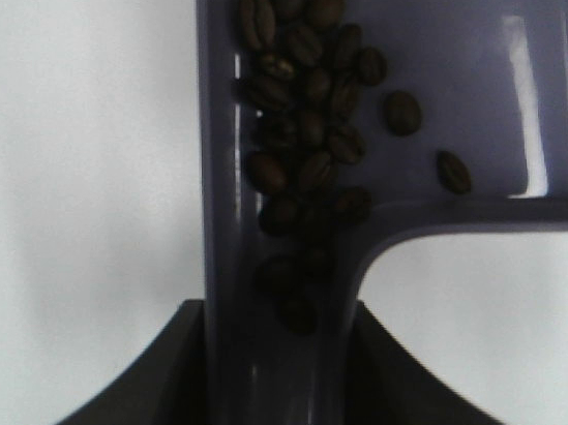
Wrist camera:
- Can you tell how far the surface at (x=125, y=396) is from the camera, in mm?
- The distance between the lens and the surface at (x=125, y=396) is 78 millimeters.
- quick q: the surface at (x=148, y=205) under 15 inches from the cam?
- Yes
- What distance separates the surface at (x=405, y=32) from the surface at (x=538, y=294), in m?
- The vector from the surface at (x=405, y=32) to the surface at (x=538, y=294) has a length of 0.110 meters.
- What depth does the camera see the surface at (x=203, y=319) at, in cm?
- From the viewpoint of this photo, the surface at (x=203, y=319) is 10.9 centimeters away.
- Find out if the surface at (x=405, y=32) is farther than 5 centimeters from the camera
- Yes
